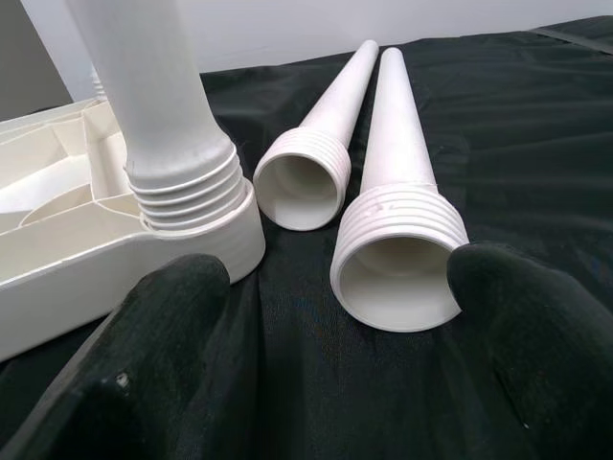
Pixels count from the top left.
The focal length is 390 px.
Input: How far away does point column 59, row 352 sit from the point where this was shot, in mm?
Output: 156 mm
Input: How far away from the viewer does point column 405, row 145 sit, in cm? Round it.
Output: 19 cm
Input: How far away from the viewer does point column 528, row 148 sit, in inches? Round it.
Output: 9 in
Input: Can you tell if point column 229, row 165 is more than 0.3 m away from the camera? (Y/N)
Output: N
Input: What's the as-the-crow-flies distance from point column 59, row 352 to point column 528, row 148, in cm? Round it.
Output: 27 cm
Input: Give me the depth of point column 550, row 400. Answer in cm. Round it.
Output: 6 cm
